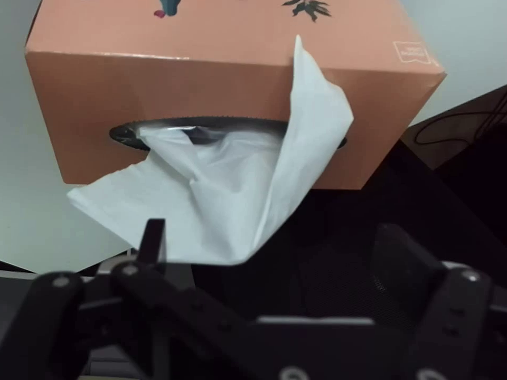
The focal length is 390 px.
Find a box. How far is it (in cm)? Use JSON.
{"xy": [134, 59], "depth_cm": 20.6}
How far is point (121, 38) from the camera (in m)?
0.211
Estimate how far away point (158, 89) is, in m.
0.222
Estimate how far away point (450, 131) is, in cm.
157.4
